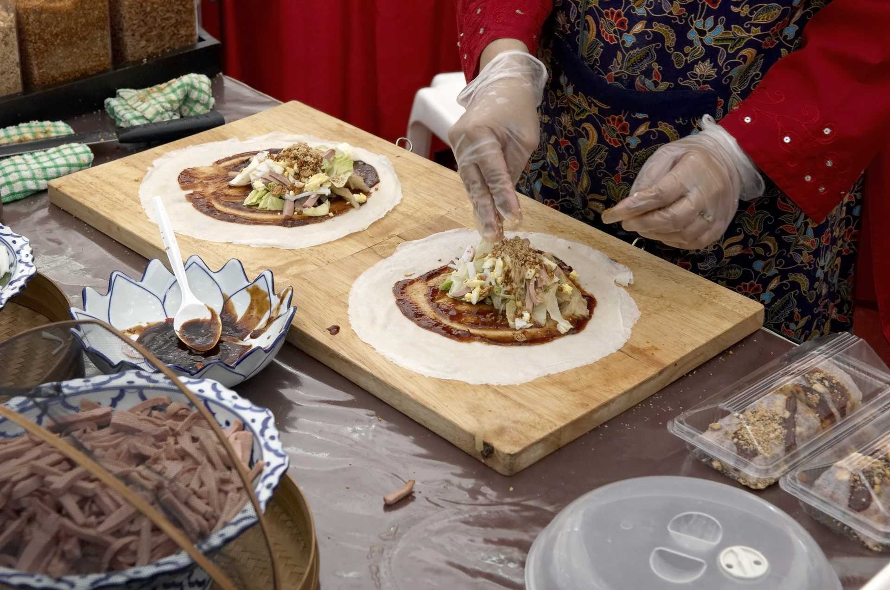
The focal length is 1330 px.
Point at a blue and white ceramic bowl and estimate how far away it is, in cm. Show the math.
Location: (166, 304)
Edge pixels: (71, 313), (292, 316)
Size in the image = sqrt((292 - 71)^2 + (316 - 313)^2) = 221 px
Physical size: about 16.6 cm
Distance from the camera = focal length * physical size / size in the image = 1330 * 16.6 / 221 = 99.9 cm
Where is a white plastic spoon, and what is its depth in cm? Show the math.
Location: (189, 308)
Edge pixels: (155, 196), (206, 349)
Size in the image = sqrt((206 - 155)^2 + (349 - 196)^2) = 161 px
Physical size: about 11.8 cm
Distance from the camera = focal length * physical size / size in the image = 1330 * 11.8 / 161 = 97.5 cm
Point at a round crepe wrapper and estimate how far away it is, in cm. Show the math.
Location: (482, 354)
Edge pixels: (349, 315), (637, 317)
Size in the image = sqrt((637 - 349)^2 + (317 - 315)^2) = 288 px
Physical size: about 22.4 cm
Distance from the camera = focal length * physical size / size in the image = 1330 * 22.4 / 288 = 103.4 cm
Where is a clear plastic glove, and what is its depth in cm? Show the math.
Location: (499, 136)
Edge pixels: (482, 235), (511, 51)
Size in the image = sqrt((511 - 482)^2 + (235 - 51)^2) = 186 px
Physical size: about 15.1 cm
Distance from the camera = focal length * physical size / size in the image = 1330 * 15.1 / 186 = 108.0 cm
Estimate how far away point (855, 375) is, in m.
0.945
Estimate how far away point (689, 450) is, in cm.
91.7
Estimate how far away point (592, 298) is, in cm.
107.6
